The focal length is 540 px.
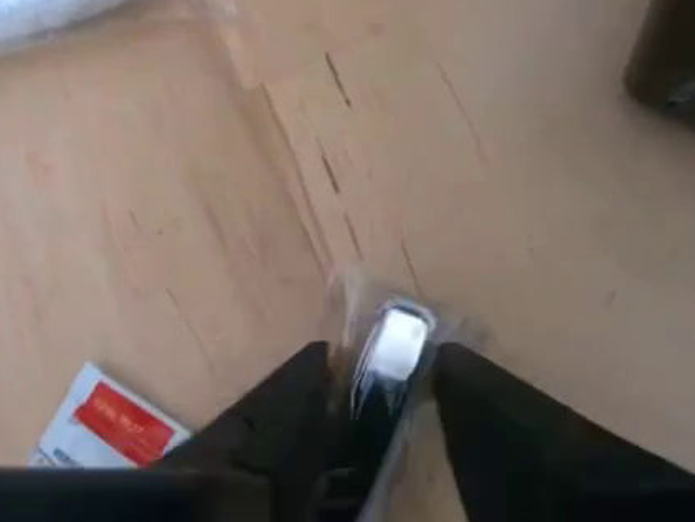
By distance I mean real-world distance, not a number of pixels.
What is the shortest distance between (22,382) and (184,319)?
0.038 meters

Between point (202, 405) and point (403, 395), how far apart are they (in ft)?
0.136

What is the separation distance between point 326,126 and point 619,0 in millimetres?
65

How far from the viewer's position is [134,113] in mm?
117

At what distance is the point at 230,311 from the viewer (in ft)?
0.359

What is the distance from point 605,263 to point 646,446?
35 millimetres

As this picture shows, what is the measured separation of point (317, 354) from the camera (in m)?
0.097

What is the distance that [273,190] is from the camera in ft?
0.367

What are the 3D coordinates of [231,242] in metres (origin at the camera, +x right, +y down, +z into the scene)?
(-0.024, -0.004, 0.111)

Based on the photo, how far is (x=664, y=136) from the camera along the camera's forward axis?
0.106 metres

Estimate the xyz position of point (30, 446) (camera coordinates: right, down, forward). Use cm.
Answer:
(-6.6, 3.9, 11.0)

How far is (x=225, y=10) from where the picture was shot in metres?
0.118

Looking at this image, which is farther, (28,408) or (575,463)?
(28,408)

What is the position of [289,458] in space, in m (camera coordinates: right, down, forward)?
(-0.007, 0.024, 0.065)

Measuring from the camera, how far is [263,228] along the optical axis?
11.1 cm

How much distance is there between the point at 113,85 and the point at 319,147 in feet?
0.160

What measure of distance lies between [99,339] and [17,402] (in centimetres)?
2.2

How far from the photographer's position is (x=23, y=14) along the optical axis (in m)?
0.122

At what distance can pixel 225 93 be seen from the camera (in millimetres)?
116

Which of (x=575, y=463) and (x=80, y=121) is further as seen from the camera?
(x=80, y=121)
